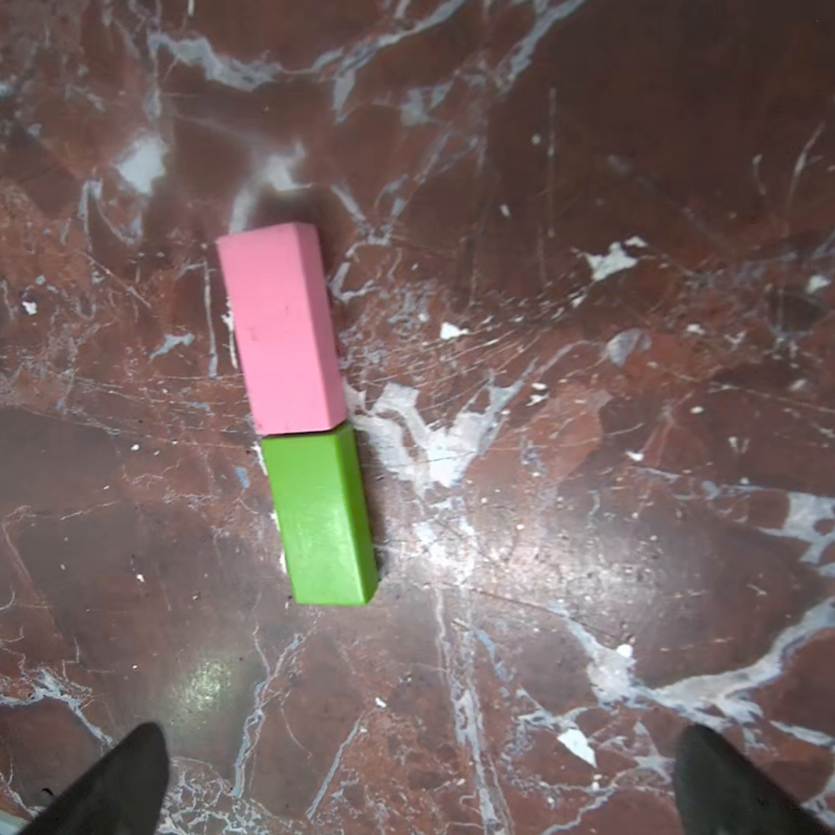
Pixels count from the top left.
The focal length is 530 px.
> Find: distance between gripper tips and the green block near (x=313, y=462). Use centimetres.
10.1 centimetres
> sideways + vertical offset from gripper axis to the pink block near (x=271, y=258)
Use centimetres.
left: 4.7 centimetres and up: 6.2 centimetres
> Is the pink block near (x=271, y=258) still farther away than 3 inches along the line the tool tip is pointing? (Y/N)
Y
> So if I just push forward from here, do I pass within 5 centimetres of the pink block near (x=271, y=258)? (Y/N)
N
